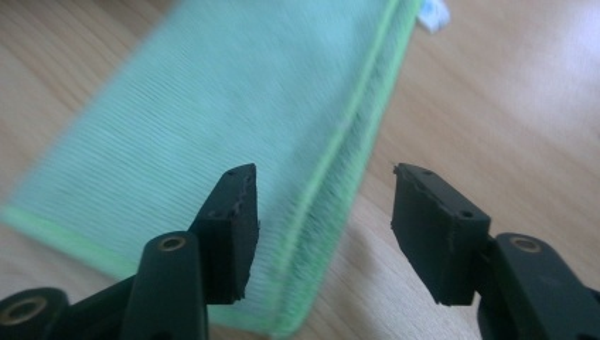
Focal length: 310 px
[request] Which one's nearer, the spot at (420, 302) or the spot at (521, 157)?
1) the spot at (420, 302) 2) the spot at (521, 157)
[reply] 1)
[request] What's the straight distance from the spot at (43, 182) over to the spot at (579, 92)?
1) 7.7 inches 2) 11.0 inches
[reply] 2)
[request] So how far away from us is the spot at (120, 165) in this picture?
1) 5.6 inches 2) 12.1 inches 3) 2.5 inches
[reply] 1)
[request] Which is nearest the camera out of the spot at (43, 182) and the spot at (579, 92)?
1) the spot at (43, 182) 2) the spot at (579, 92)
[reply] 1)
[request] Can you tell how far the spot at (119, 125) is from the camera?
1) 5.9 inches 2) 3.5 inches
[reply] 1)
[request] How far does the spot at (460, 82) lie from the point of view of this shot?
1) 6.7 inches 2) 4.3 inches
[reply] 1)
